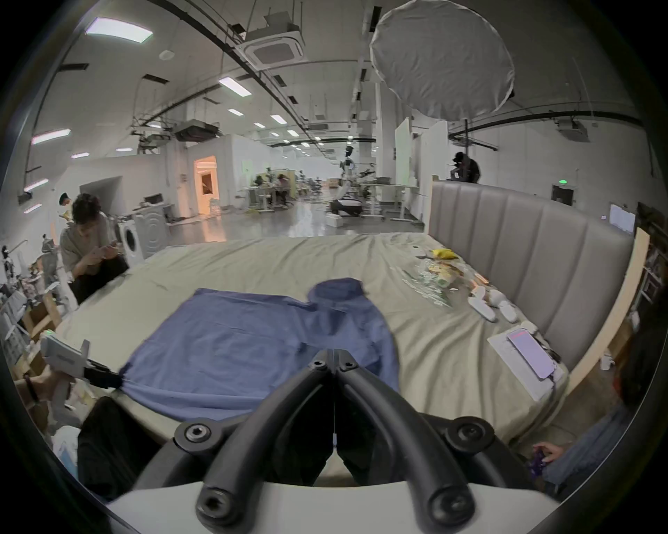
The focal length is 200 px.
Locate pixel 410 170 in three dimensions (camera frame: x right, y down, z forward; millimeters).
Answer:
(1496, -1898, 3390)

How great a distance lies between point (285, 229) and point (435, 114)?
2954 mm

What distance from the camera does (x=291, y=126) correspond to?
6.436 metres

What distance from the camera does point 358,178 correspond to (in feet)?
12.605

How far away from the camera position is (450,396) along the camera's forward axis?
26.8 cm

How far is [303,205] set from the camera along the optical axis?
19.724ft

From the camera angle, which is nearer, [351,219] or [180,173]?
[351,219]

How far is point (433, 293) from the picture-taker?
56.2cm

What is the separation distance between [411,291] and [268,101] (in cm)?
836.1

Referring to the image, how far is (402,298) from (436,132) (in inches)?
119.38

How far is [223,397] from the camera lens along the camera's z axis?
0.278 meters

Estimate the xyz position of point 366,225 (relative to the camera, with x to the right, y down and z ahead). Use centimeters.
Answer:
(58.1, -76.3, 348.1)

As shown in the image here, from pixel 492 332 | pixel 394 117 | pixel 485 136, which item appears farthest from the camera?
pixel 485 136

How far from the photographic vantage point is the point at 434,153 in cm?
249.3

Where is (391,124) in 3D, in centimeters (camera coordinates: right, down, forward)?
(171.9, -430.7, 480.7)

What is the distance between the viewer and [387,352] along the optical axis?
0.371 metres

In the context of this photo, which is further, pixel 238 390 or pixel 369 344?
pixel 369 344

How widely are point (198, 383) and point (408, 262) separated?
81.1cm

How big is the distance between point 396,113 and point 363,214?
12.338 ft

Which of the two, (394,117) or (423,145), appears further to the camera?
(394,117)

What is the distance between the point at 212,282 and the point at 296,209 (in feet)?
16.730

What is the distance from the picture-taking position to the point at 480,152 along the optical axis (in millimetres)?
5649

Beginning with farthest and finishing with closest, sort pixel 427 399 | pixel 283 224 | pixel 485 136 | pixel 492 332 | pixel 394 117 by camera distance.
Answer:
1. pixel 485 136
2. pixel 394 117
3. pixel 283 224
4. pixel 492 332
5. pixel 427 399
